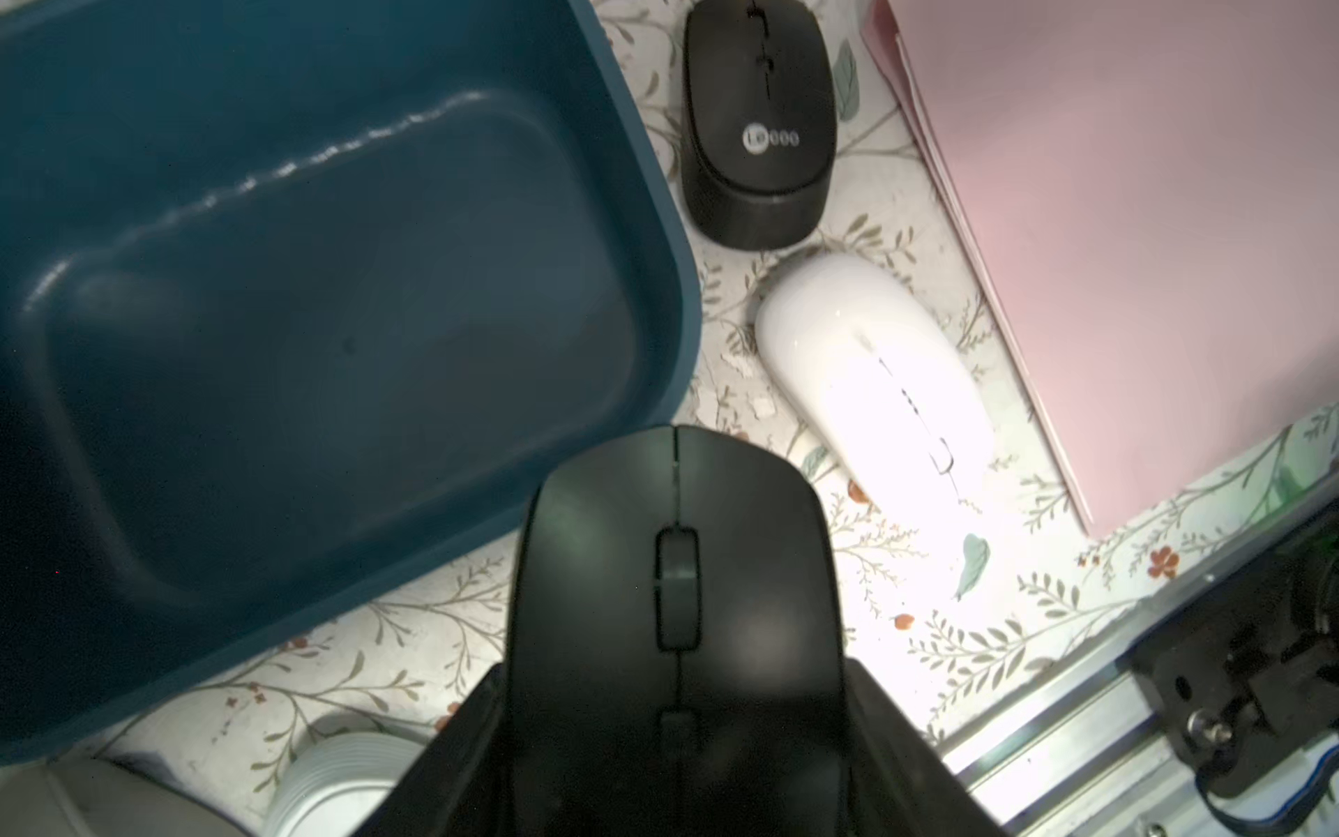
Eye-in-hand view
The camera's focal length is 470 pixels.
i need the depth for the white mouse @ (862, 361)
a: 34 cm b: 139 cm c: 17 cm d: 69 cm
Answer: c: 17 cm
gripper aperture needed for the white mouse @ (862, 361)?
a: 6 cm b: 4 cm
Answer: a: 6 cm
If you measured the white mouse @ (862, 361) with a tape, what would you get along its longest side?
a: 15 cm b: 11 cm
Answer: b: 11 cm
